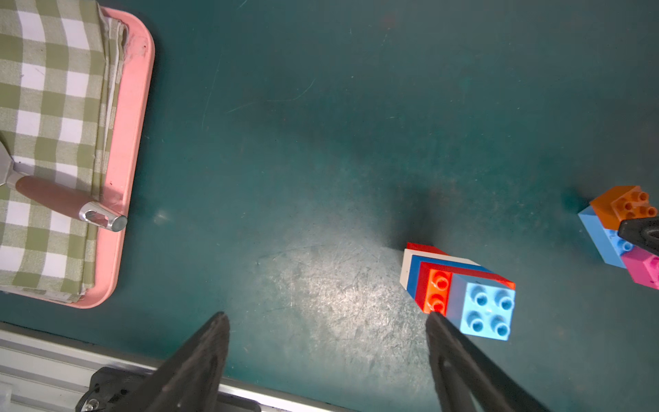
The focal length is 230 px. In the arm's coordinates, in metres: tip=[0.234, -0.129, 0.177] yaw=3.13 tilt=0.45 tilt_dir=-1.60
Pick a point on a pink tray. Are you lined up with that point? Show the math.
Pink tray: at (140, 49)
Spot straight below the gripper: (326, 245)
Error right in the image ≈ -0.201 m
Error up in the image ≈ 0.205 m
Image right, in the arm's axes = (cos(yaw), sin(yaw)) = (cos(3.13), sin(3.13)) = (-1.000, 0.012)
Image up, in the arm's axes = (-sin(yaw), cos(yaw)) = (-0.012, -1.000)
Move = error right × image right + error up × image up = -0.201 × (-1.000, 0.012) + 0.205 × (-0.012, -1.000) = (0.199, -0.207) m
Target = tip + move = (0.234, -0.129) + (0.199, -0.207) = (0.433, -0.336) m
Distance to move = √(0.199² + (-0.207)²) = 0.287 m
Lined up (within 0.02 m)? 0.287 ≥ 0.02, so no
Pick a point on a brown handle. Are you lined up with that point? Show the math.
Brown handle: at (62, 199)
Spot straight below the gripper: (326, 245)
Error right in the image ≈ -0.274 m
Error up in the image ≈ 0.052 m
Image right, in the arm's axes = (cos(yaw), sin(yaw)) = (cos(3.13), sin(3.13)) = (-1.000, 0.012)
Image up, in the arm's axes = (-sin(yaw), cos(yaw)) = (-0.012, -1.000)
Move = error right × image right + error up × image up = -0.274 × (-1.000, 0.012) + 0.052 × (-0.012, -1.000) = (0.273, -0.055) m
Target = tip + move = (0.234, -0.129) + (0.273, -0.055) = (0.507, -0.184) m
Distance to move = √(0.273² + (-0.055)²) = 0.278 m
Lined up (within 0.02 m)? 0.278 ≥ 0.02, so no
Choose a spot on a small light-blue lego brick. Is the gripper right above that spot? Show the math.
Small light-blue lego brick: at (481, 301)
Spot straight below the gripper: (326, 245)
Error right in the image ≈ 0.100 m
Error up in the image ≈ -0.012 m
Image right, in the arm's axes = (cos(yaw), sin(yaw)) = (cos(3.13), sin(3.13)) = (-1.000, 0.012)
Image up, in the arm's axes = (-sin(yaw), cos(yaw)) = (-0.012, -1.000)
Move = error right × image right + error up × image up = 0.100 × (-1.000, 0.012) + (-0.012) × (-0.012, -1.000) = (-0.100, 0.013) m
Target = tip + move = (0.234, -0.129) + (-0.100, 0.013) = (0.134, -0.116) m
Distance to move = √((-0.100)² + 0.013²) = 0.101 m
Lined up (within 0.02 m)? 0.101 ≥ 0.02, so no
